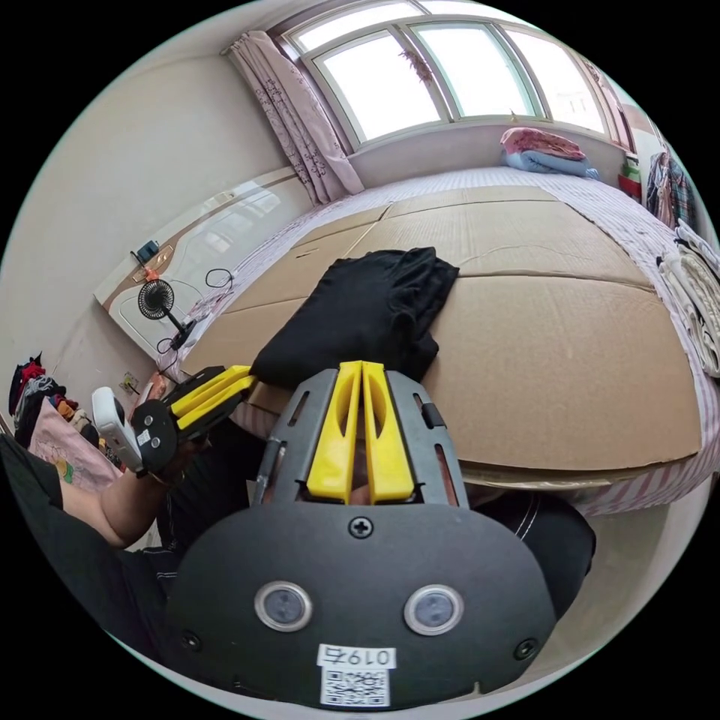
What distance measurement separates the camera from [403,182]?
4.583ft

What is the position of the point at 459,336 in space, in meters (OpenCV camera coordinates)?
(0.121, -0.037, 0.238)

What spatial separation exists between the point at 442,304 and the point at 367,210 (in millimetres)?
980

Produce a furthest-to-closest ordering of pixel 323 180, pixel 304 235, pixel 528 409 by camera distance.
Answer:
pixel 323 180 > pixel 304 235 > pixel 528 409

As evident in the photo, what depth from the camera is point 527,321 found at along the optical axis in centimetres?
20.6

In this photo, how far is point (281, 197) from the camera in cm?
159.1

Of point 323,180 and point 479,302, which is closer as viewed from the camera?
point 479,302

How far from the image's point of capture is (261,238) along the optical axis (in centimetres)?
149.7

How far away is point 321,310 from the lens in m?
0.36

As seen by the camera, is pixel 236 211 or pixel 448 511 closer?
pixel 448 511

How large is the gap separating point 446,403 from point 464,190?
3.313 ft

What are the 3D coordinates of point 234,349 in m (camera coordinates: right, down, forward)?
(-0.322, -0.043, 0.479)

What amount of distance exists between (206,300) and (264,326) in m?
1.02

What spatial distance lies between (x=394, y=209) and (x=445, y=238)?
51.9 cm

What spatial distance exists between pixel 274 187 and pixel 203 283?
1260 mm

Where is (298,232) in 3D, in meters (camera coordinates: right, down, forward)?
(-0.444, -0.966, 1.303)

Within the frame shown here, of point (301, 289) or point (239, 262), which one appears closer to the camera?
point (301, 289)

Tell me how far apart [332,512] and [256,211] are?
84.78 inches

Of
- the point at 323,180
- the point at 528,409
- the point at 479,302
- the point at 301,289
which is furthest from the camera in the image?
the point at 323,180

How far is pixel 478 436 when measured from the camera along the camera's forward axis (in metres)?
0.16

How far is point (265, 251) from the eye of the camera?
4.351 feet

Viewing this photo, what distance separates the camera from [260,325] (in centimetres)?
49.9

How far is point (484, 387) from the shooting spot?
18.9cm
